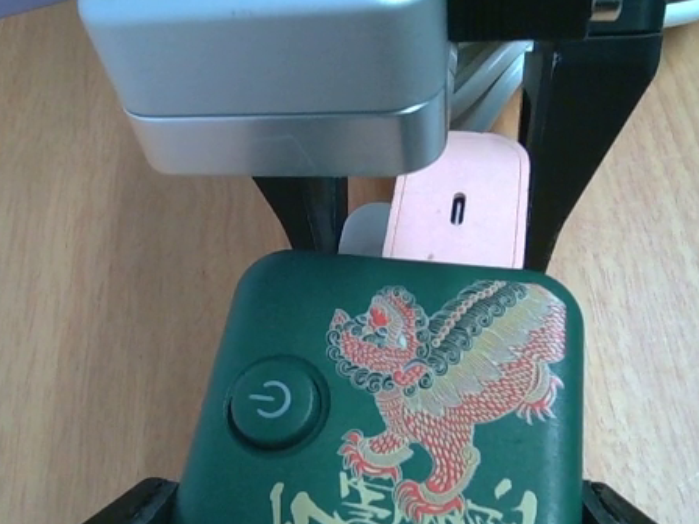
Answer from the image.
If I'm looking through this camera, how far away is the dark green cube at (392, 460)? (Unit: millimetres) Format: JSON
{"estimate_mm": 81}
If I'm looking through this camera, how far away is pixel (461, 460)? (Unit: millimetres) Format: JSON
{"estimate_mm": 80}
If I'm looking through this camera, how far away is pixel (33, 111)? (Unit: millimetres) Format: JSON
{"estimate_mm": 254}
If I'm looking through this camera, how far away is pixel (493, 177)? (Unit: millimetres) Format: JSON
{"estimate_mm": 127}
